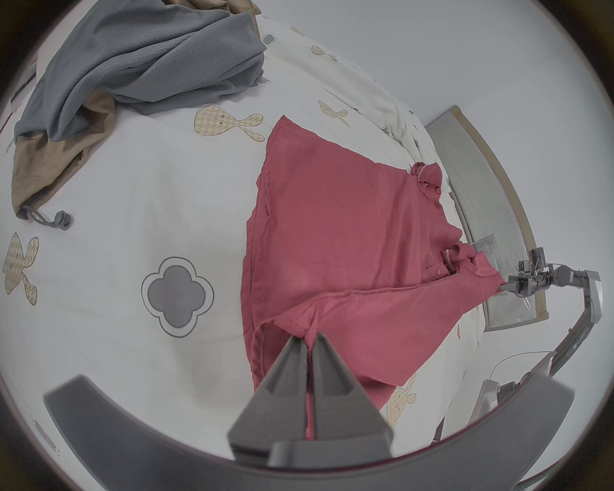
please estimate depth for pixel <260, 299>
Answer:
Depth: 11.2 cm.
distance pixel <361, 147> and pixel <187, 120>
Answer:
Estimated: 29.4 cm.
Taking 4 cm as the threshold, is pixel <157, 281> beyond it from the camera?
Answer:
Yep.
